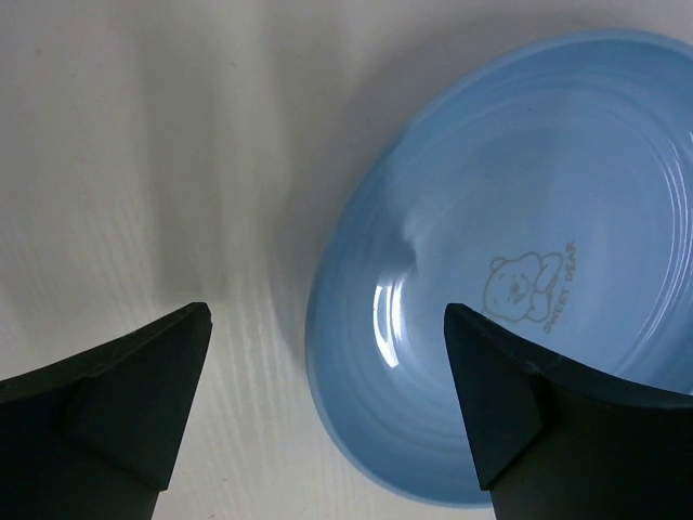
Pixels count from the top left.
Checking the surface at (x=557, y=263) against the surface at (x=48, y=358), the farther from the camera turns out to be the surface at (x=557, y=263).
The z-distance from the camera to the surface at (x=403, y=469) is 19 centimetres.
Between the surface at (x=423, y=38) and the surface at (x=659, y=174), the one lying at greater depth is the surface at (x=659, y=174).
